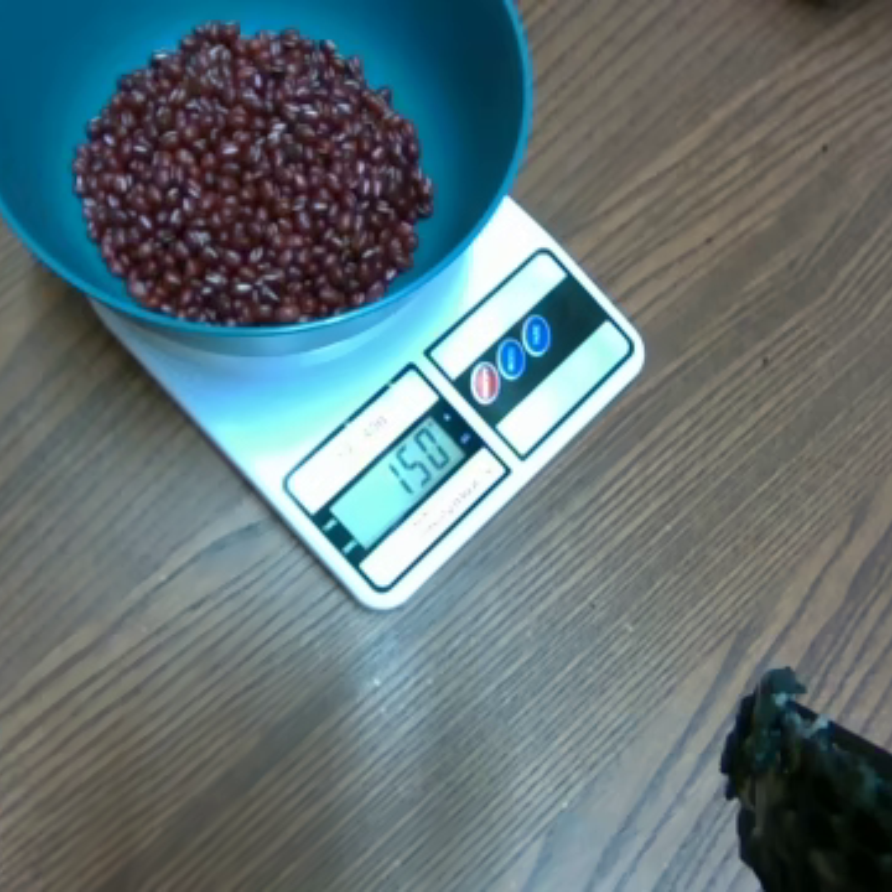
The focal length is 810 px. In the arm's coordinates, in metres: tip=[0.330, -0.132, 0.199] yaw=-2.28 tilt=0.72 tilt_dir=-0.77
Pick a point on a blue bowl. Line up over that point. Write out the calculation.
Blue bowl: at (53, 48)
Spot straight below the gripper: (328, 690)
Gap right in the image ≈ -0.096 m
Gap up in the image ≈ 0.205 m
Image right, in the arm's axes = (cos(yaw), sin(yaw)) = (cos(-2.28), sin(-2.28)) = (-0.651, -0.759)
Image up, in the arm's axes = (-sin(yaw), cos(yaw)) = (0.759, -0.651)
Move = gap right × image right + gap up × image up = -0.096 × (-0.651, -0.759) + 0.205 × (0.759, -0.651) = (0.218, -0.061) m
Goal = tip + move = (0.330, -0.132) + (0.218, -0.061) = (0.548, -0.193) m
Distance to move = √(0.218² + (-0.061)²) = 0.226 m
Lined up to begin with (within 0.02 m)? 0.226 ≥ 0.02, so no
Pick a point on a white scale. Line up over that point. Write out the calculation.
White scale: at (390, 432)
Spot straight below the gripper: (328, 690)
Gap right in the image ≈ 0.020 m
Gap up in the image ≈ 0.091 m
Image right, in the arm's axes = (cos(yaw), sin(yaw)) = (cos(-2.28), sin(-2.28)) = (-0.651, -0.759)
Image up, in the arm's axes = (-sin(yaw), cos(yaw)) = (0.759, -0.651)
Move = gap right × image right + gap up × image up = 0.020 × (-0.651, -0.759) + 0.091 × (0.759, -0.651) = (0.056, -0.074) m
Goal = tip + move = (0.330, -0.132) + (0.056, -0.074) = (0.386, -0.206) m
Distance to move = √(0.056² + (-0.074)²) = 0.093 m
Lined up to begin with (within 0.02 m)? 0.093 ≥ 0.02, so no
